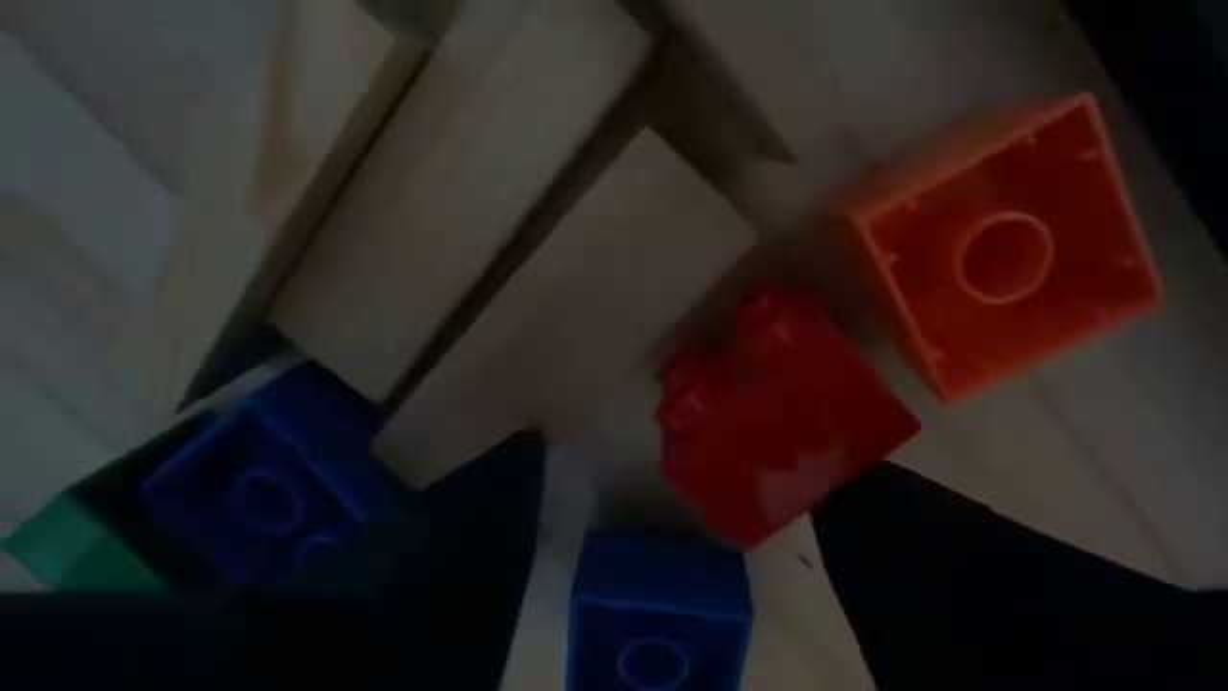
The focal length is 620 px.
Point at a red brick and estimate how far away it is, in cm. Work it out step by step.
Position in the image: (778, 421)
Edges: (674, 488), (855, 346)
Size in the image = √((855 - 674)² + (488 - 346)²) = 230 px
Real size ≈ 3.3 cm
Depth = focal length × real size / size in the image = 620 × 3.3 / 230 = 8.9 cm
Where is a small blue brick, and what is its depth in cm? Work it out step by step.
Position in the image: (662, 613)
Edges: (569, 608), (753, 616)
Size in the image = √((753 - 569)² + (616 - 608)²) = 184 px
Real size ≈ 3.1 cm
Depth = focal length × real size / size in the image = 620 × 3.1 / 184 = 10.4 cm
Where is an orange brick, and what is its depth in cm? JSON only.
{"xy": [1002, 246], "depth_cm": 8.6}
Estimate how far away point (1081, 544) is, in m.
0.121
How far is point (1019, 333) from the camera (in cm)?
8.7
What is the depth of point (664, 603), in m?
0.105
